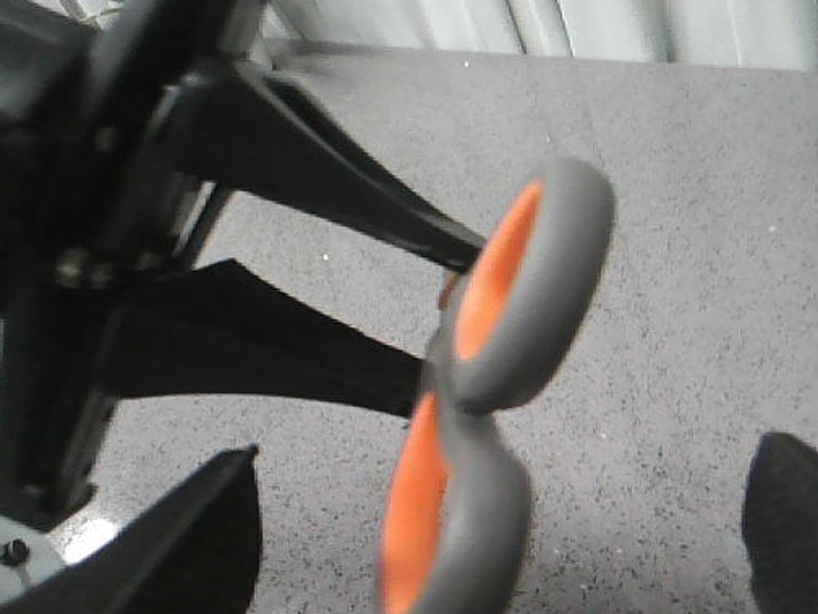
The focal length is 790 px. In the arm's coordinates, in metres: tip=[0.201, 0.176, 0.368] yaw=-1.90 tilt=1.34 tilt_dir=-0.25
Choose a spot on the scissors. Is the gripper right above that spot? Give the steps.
Scissors: pixel (468, 511)
Spot straight below the gripper: (511, 498)
Gap right in the picture ≈ -0.002 m
Gap up in the picture ≈ -0.011 m
Picture right, in the arm's axes = (cos(yaw), sin(yaw)) = (cos(-1.90), sin(-1.90)) = (-0.323, -0.946)
Picture up, in the arm's axes = (-sin(yaw), cos(yaw)) = (0.946, -0.323)
Move = gap right * picture right + gap up * picture up = -0.002 * (-0.323, -0.946) + (-0.011) * (0.946, -0.323) = (-0.010, 0.005) m
Goal = tip + move = (0.201, 0.176) + (-0.010, 0.005) = (0.191, 0.181) m
Distance to move = sqrt((-0.010)^2 + 0.005^2) = 0.011 m
Lined up (within 0.02 m)? 0.011 < 0.02, so yes
